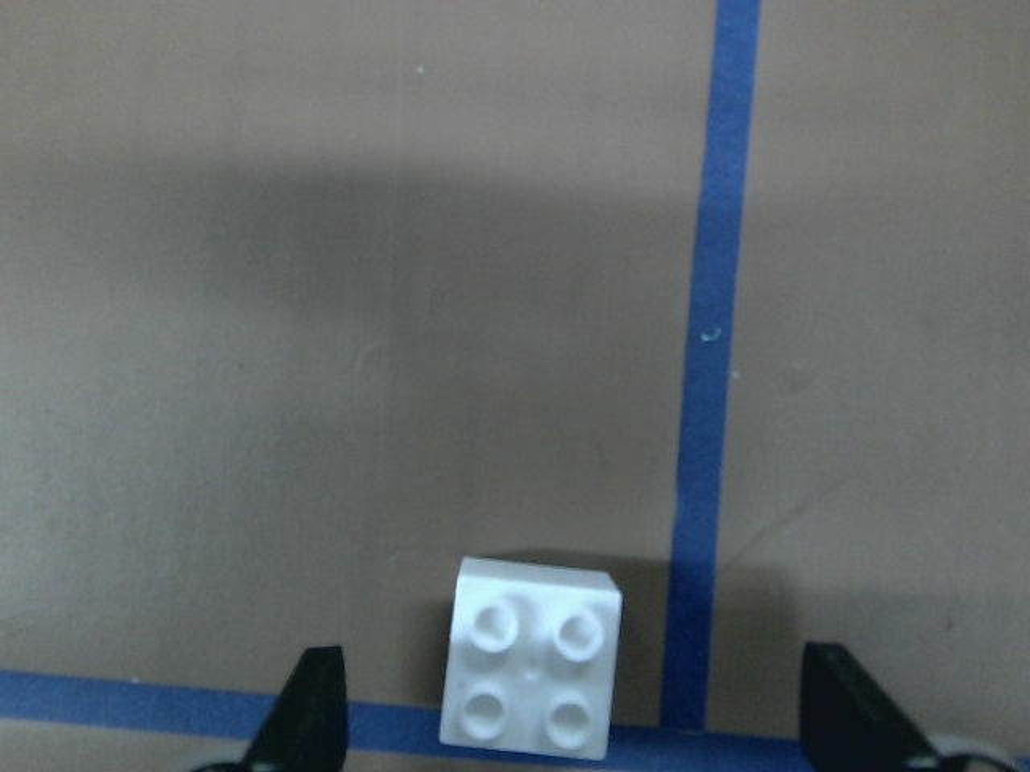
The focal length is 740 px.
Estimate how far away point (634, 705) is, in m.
0.168
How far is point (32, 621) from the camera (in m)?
0.166
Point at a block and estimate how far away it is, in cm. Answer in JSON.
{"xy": [535, 628], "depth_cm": 14.9}
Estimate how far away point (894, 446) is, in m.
0.172
